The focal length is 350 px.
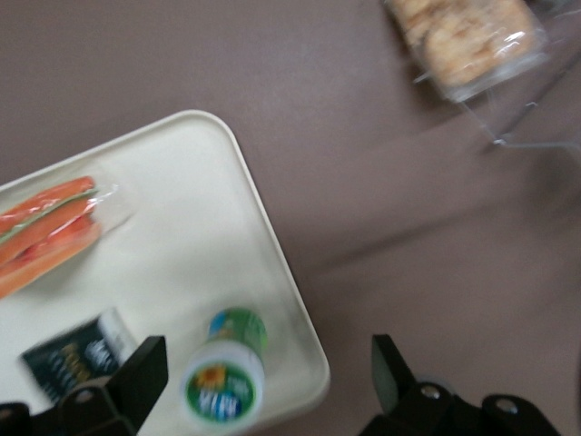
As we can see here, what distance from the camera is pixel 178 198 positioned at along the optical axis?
0.941ft

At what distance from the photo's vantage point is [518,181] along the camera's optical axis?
0.294m

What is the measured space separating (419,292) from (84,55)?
0.336 metres

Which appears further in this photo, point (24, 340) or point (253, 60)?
point (24, 340)

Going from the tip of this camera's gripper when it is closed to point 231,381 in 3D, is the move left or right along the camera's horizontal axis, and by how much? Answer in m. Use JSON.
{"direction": "left", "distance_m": 0.030}

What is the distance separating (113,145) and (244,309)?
0.172 metres

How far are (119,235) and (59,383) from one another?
125 mm

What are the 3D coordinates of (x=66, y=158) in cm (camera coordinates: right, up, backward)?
(-18.5, 4.9, -28.2)

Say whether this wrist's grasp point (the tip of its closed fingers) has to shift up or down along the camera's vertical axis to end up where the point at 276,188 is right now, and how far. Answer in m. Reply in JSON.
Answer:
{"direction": "up", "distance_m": 0.078}

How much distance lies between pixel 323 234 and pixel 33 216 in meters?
0.210

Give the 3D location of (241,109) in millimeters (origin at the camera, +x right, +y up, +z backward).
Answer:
(-43, 88, -280)

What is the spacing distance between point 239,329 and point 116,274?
0.119 metres

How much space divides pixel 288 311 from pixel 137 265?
0.437 ft

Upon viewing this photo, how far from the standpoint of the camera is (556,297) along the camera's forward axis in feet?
1.013

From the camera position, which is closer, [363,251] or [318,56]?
[318,56]

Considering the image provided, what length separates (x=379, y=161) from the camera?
0.288m

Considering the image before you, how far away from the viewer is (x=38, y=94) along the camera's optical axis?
0.275 m

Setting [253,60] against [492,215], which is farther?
[492,215]

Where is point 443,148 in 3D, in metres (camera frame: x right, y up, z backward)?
(0.123, 0.058, -0.288)

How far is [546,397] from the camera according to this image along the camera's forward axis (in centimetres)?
32.2

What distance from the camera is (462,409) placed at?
96 mm

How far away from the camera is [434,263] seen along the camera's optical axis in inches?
11.87

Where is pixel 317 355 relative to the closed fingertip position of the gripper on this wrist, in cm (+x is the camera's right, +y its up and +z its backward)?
(3.0, -6.7, -15.1)

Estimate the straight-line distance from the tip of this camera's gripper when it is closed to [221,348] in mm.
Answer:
88

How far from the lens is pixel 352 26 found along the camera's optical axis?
0.272 metres
